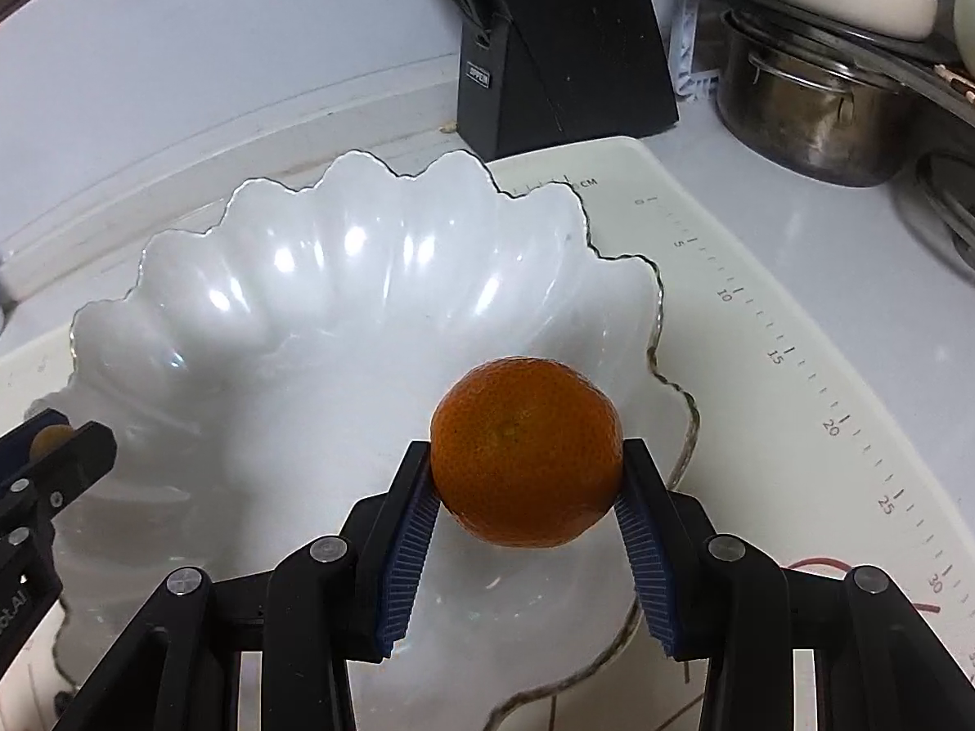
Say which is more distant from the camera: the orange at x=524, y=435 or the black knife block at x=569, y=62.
The black knife block is the more distant one.
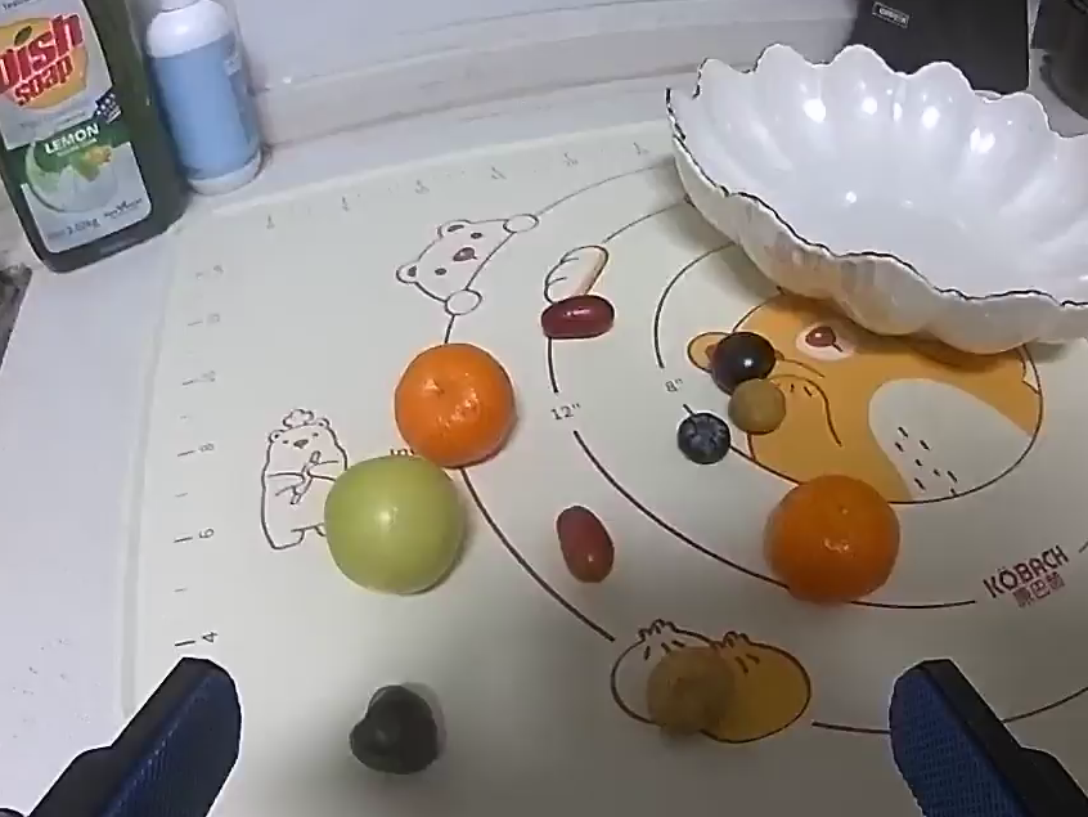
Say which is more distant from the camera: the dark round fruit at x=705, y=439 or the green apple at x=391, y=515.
The dark round fruit is the more distant one.
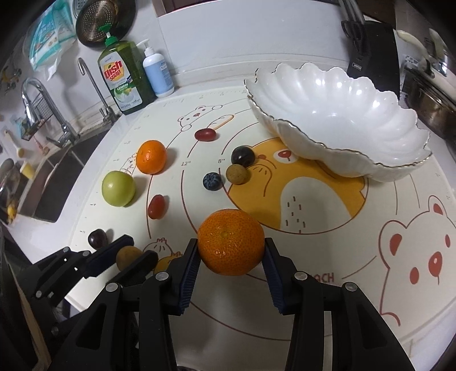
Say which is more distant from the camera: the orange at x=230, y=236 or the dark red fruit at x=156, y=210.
The dark red fruit is the more distant one.
